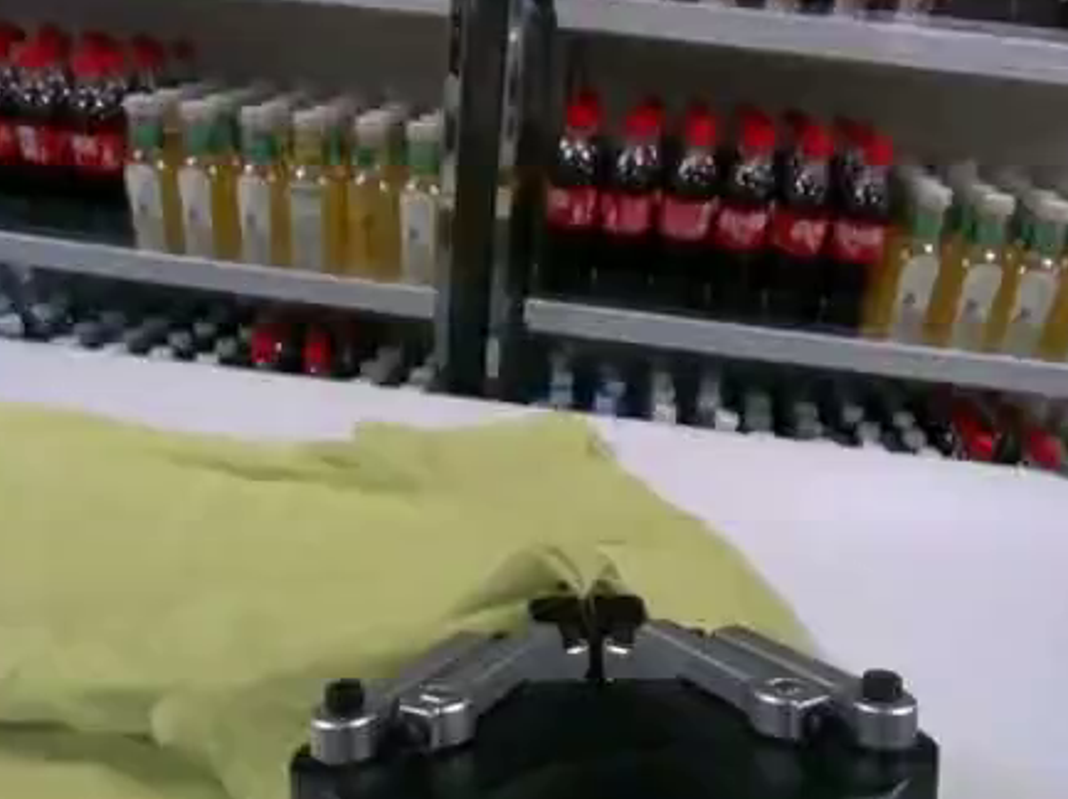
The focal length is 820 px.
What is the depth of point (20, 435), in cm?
45.5
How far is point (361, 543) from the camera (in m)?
0.401
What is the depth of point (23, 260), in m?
1.080
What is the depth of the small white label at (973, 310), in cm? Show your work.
Physical span: about 10.7 cm
Endpoints: (962, 349), (987, 264)
Span in the image = sqrt((987 - 962)^2 + (349 - 264)^2) = 89 px
Distance = focal length * physical span / span in the image = 820 * 10.7 / 89 = 98.6 cm
